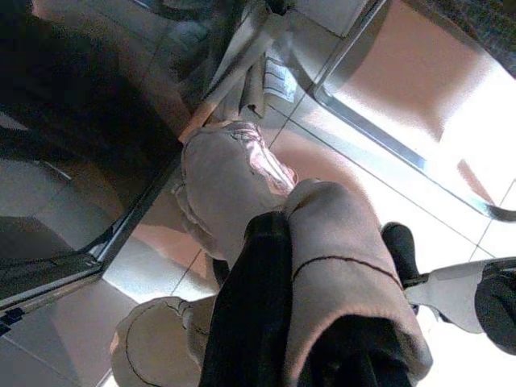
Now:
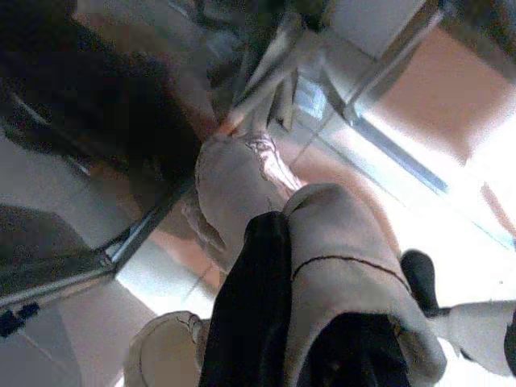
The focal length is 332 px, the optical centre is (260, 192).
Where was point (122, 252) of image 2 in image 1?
[107, 251]
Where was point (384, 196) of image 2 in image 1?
[361, 173]
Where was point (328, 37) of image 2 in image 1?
[294, 18]
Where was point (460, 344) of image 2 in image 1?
[439, 308]
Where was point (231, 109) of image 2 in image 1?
[202, 99]
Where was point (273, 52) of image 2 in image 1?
[240, 38]
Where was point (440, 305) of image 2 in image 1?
[419, 274]
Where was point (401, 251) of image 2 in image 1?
[381, 225]
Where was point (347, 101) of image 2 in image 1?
[316, 83]
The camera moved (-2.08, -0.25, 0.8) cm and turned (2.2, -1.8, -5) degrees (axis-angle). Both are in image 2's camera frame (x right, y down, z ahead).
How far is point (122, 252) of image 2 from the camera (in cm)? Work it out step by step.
Match in image 1: (107, 251)
Lens distortion: small
Corrected for the turn = (107, 251) rotated by (-2.2, 1.8, 5) degrees = (113, 250)
Parallax in x = 113 - 122 = -9 px, too small to triangulate
Estimated depth ≈ 65.0 cm
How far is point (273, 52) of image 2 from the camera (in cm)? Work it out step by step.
Match in image 1: (240, 38)
Lens distortion: small
Corrected for the turn = (240, 38) rotated by (-2.2, 1.8, 5) degrees = (263, 53)
Parallax in x = 263 - 273 = -10 px
Pixels from centre = 263 - 260 = 3 px
Depth = (focal length × move right - pixels from centre × move ahead) / parallax = (332 × (-2.08) - 3 × 0.8) / (-10) = (-690.56 - 2.4) / (-10) = -692.96 / (-10) = 69.3 cm
